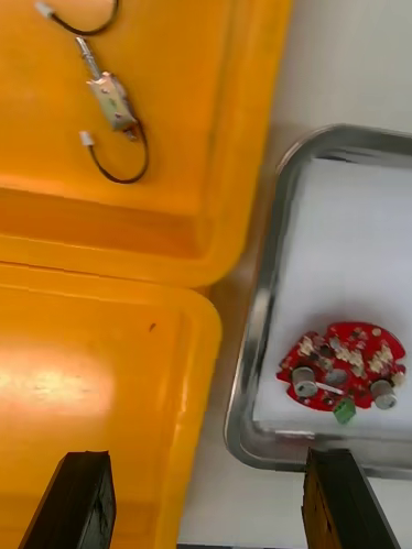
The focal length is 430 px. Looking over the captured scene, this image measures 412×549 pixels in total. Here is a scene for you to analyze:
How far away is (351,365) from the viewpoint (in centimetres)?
31.7

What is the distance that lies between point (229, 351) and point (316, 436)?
0.355ft

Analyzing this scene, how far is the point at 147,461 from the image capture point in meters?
0.37

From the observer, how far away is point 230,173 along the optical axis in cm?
20.8

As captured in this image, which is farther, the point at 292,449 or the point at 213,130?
the point at 292,449

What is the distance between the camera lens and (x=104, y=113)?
0.26m

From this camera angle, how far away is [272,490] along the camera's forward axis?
38.9 cm

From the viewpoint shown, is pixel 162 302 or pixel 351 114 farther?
pixel 351 114

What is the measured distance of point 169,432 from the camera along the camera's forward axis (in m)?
0.30

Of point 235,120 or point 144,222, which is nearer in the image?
point 235,120

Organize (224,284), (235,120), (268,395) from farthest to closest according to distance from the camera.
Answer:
(268,395) > (224,284) > (235,120)

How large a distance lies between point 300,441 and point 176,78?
11.18 inches

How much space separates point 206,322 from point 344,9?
7.66 inches

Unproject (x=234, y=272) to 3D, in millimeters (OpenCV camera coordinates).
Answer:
(20, -2, 302)

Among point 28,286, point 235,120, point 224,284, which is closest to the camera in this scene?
point 235,120

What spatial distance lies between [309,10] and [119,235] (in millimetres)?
167

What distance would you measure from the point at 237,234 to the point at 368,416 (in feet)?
0.73

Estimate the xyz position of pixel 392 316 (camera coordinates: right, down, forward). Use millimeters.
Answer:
(137, 31, 316)

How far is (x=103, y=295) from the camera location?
23.1 centimetres

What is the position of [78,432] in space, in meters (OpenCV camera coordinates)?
(-0.102, 0.127, 0.351)

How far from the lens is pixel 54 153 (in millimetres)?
263

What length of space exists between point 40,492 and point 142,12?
1.238 feet

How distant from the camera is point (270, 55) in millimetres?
188
